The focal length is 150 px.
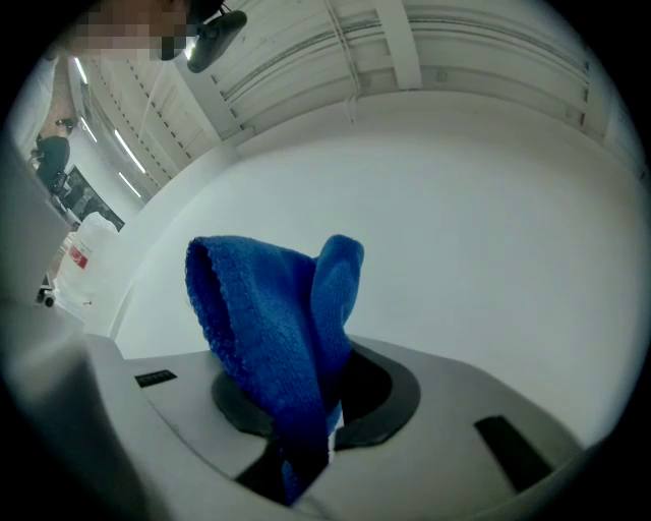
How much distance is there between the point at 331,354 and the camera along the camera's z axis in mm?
72

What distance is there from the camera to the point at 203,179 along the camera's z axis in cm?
126.5

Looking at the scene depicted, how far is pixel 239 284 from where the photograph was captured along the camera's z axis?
0.058 metres

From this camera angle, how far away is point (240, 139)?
1429 mm

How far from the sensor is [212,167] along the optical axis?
1.301 meters

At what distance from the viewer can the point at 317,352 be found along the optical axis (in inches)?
2.88

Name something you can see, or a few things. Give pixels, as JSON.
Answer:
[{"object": "cloth", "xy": [274, 327]}]

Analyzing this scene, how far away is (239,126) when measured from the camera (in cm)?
140.9

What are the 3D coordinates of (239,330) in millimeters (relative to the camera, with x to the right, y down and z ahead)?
(-35, 29, 54)

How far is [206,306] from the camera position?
0.061 meters
